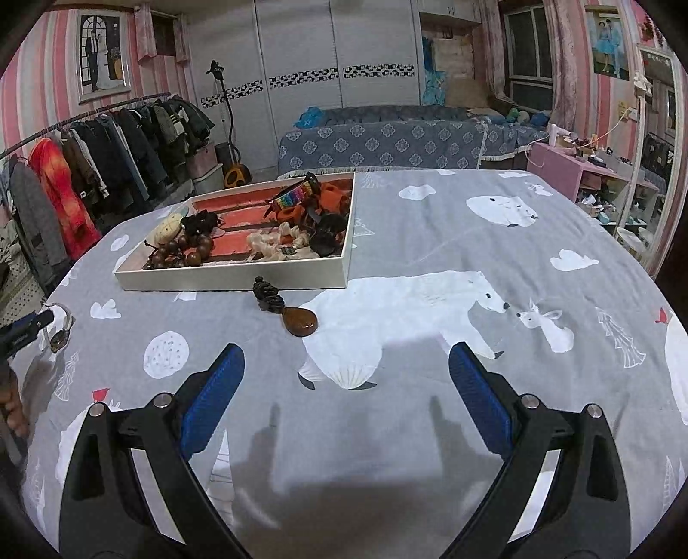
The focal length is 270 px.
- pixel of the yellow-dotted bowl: Not in frame
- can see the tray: Yep
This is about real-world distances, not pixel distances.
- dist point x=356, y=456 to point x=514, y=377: 4.6 in
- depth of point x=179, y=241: 13.3 in
